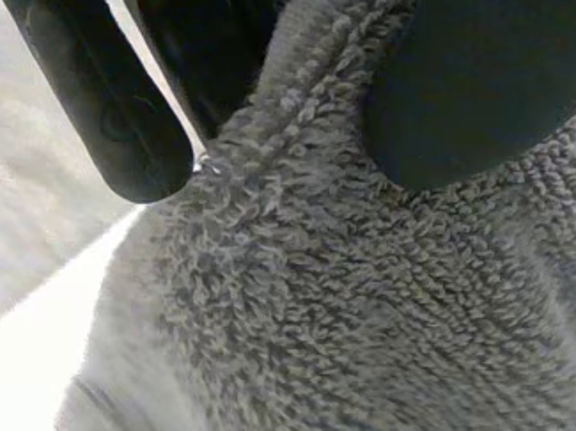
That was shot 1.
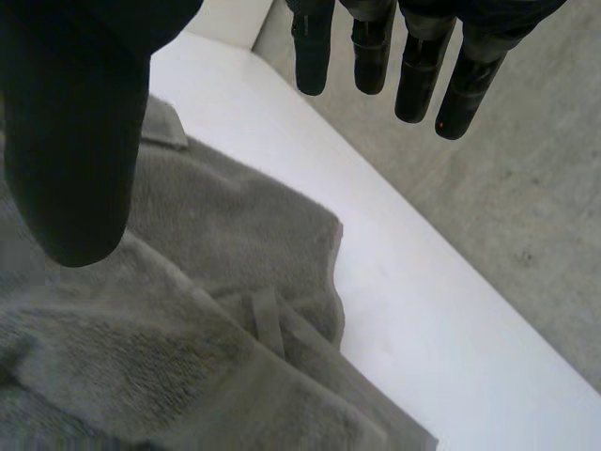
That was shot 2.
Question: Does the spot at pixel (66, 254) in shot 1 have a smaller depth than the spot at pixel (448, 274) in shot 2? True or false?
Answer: false

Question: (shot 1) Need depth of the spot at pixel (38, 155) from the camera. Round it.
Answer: around 72cm

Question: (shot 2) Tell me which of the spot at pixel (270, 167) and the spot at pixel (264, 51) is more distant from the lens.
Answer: the spot at pixel (264, 51)

